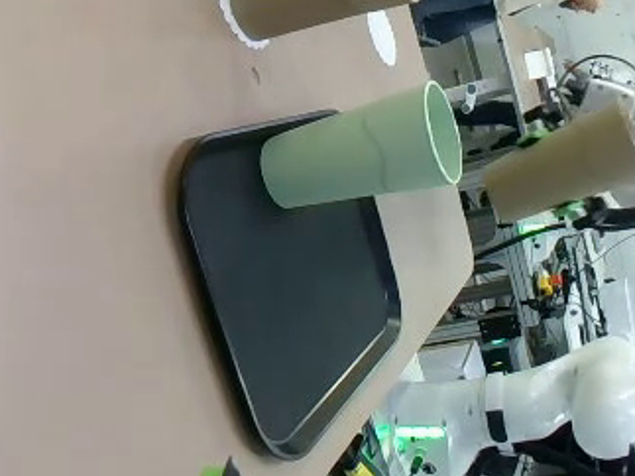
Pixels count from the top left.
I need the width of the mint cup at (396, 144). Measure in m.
Probably around 0.070 meters.
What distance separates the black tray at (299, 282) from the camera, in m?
I'd estimate 0.629 meters.
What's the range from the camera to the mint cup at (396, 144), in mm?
Roughly 550 millimeters from the viewpoint.
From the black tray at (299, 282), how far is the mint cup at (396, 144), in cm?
Roughly 16.4 centimeters.
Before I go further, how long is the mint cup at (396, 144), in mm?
Maybe 172 millimeters.
